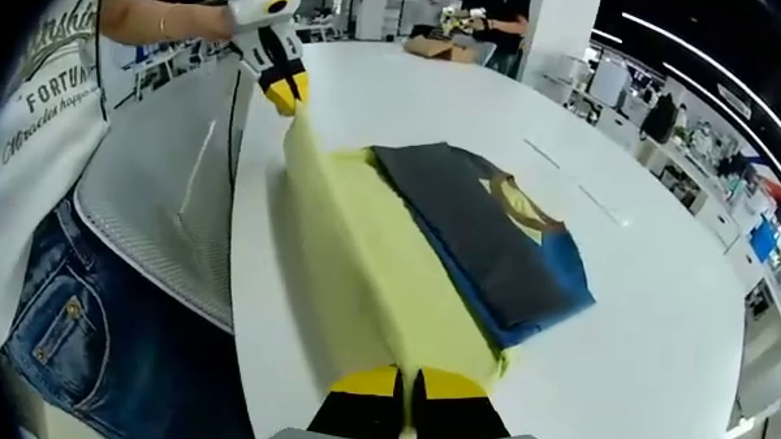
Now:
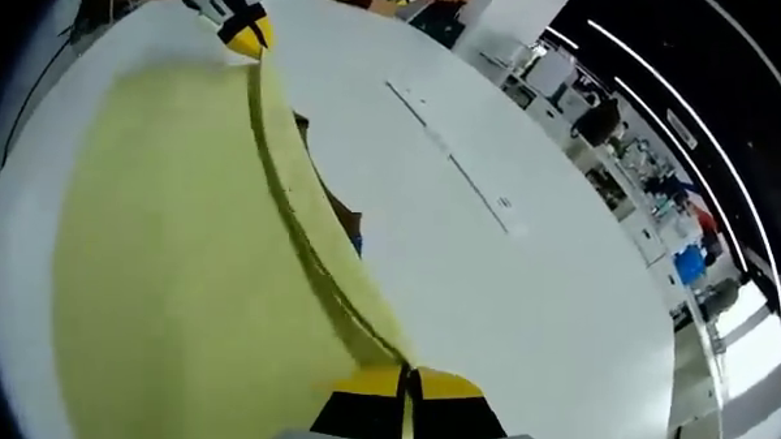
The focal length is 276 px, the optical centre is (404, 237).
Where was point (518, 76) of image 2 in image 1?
[582, 90]
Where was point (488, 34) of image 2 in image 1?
[545, 55]
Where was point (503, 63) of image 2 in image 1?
[564, 80]
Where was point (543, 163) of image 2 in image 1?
[626, 177]
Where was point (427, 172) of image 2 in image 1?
[573, 197]
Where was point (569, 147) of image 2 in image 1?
[640, 153]
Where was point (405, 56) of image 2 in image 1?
[515, 110]
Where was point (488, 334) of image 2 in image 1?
[622, 270]
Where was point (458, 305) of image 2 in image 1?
[608, 258]
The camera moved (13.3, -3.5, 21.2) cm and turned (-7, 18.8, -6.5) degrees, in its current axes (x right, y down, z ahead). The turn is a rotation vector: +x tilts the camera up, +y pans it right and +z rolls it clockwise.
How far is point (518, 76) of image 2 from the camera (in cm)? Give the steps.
In image 1: (582, 90)
Lens distortion: too large to triangulate
Depth ≈ 185.6 cm
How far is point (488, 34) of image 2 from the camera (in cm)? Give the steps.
In image 1: (545, 55)
Lens distortion: too large to triangulate
Depth ≈ 201.7 cm
